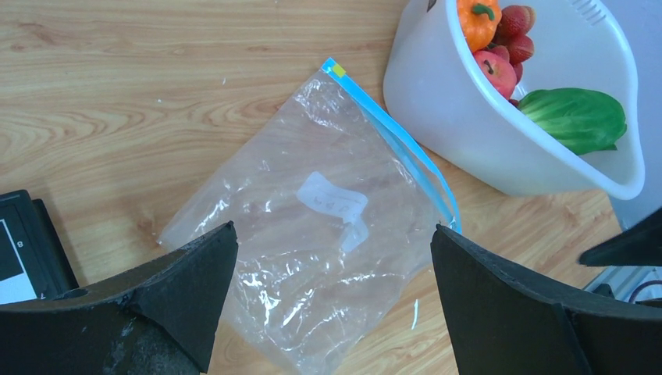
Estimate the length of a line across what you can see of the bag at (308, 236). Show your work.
Real size ≈ 27.5 cm
Endpoints: (227, 320), (409, 134)
Size in the image = √((409 - 227)² + (320 - 134)²) = 260 px
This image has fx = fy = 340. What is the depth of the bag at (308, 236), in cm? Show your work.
Distance = focal length × real size / size in the image = 340 × 27.5 / 260 = 36.0 cm
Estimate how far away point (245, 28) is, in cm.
36.0
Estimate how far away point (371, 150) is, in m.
0.406
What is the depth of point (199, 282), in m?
0.108
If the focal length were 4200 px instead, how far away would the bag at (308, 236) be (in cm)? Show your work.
Distance = focal length × real size / size in the image = 4200 × 27.5 / 260 = 444.2 cm
